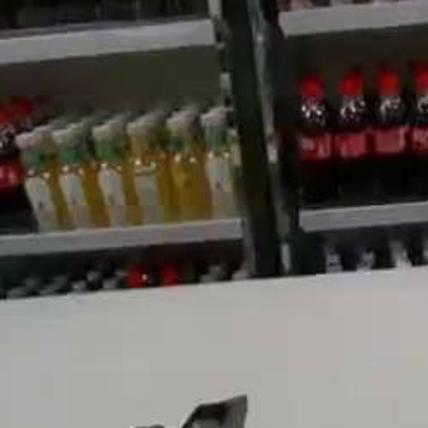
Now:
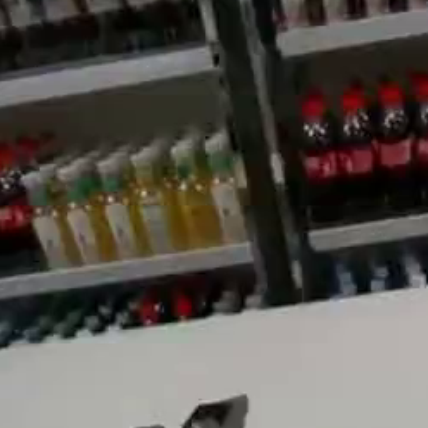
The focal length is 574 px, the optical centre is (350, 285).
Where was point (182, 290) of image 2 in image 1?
[170, 262]
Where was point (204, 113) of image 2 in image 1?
[203, 86]
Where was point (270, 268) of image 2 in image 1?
[258, 245]
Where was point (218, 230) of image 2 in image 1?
[209, 204]
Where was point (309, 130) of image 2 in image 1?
[306, 111]
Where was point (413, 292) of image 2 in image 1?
[402, 277]
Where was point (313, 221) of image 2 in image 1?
[304, 202]
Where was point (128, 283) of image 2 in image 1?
[117, 251]
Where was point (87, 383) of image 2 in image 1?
[72, 341]
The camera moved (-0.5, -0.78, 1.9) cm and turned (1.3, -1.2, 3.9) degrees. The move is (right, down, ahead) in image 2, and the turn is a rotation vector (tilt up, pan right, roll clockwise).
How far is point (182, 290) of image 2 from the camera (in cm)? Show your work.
Same point in image 1: (170, 262)
Lens distortion: small
With the camera's turn undone = (170, 262) rotated by (-1.3, 1.2, -3.9) degrees = (182, 287)
Parallax in y = 287 - 290 = -3 px, too small to triangulate
Estimated depth: about 125.4 cm
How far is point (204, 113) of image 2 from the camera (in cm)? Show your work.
Same point in image 1: (203, 86)
Lens distortion: small
With the camera's turn undone = (203, 86) rotated by (-1.3, 1.2, -3.9) degrees = (204, 111)
Parallax in y = 111 - 113 = -2 px, too small to triangulate
Estimated depth: about 132.4 cm
